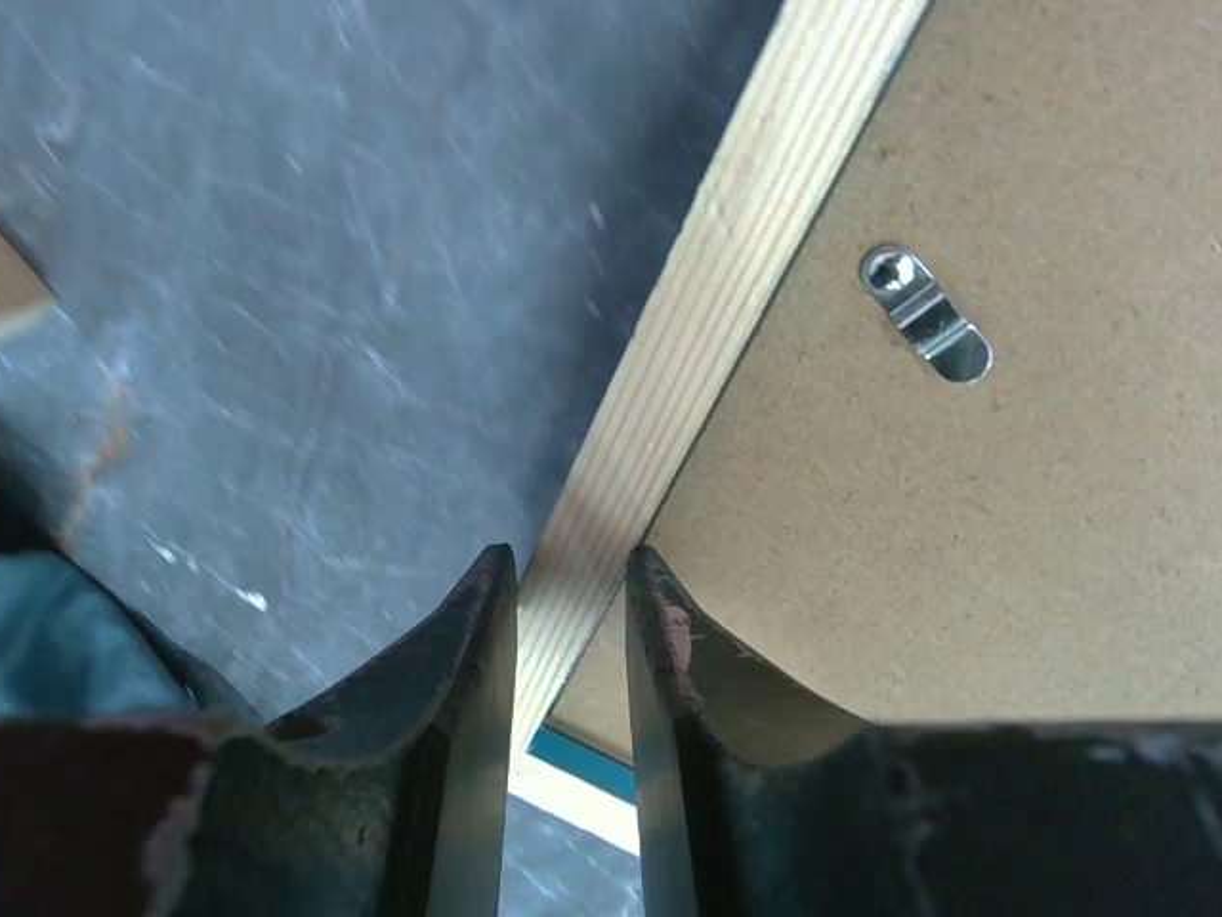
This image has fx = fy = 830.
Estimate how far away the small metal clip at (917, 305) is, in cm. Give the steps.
Real size: about 2.7 cm
Edges: (872, 250), (978, 378)
Size in pixels = sqrt((978 - 872)^2 + (378 - 250)^2) = 166 px
Distance from the camera = focal length * real size / size in pixels = 830 * 2.7 / 166 = 13.5 cm
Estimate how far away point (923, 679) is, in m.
0.162
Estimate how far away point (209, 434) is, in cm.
17.8
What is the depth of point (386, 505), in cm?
17.5
